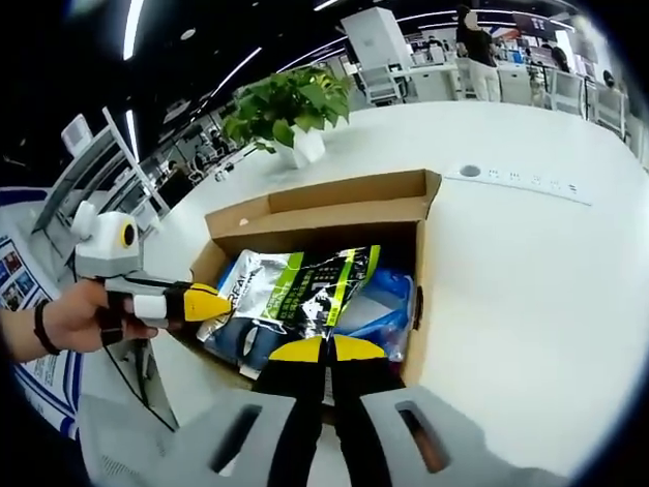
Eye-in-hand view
Q1. Estimate how far from the lens the spot at pixel (389, 101) is. In cm, please. No need to be exact.
A1. 257 centimetres

Q2. I need to know which of the open cardboard box at (419, 266) and the black-and-green pouch at (305, 292) is farther from the camera.
A2. the black-and-green pouch

Q3. Compare the depth of the spot at pixel (176, 160) and the spot at pixel (290, 132); which is closer to the camera?
A3. the spot at pixel (290, 132)

Q4. please estimate depth for the spot at pixel (463, 303)
In cm, please. No need to be exact.
A4. 18 centimetres

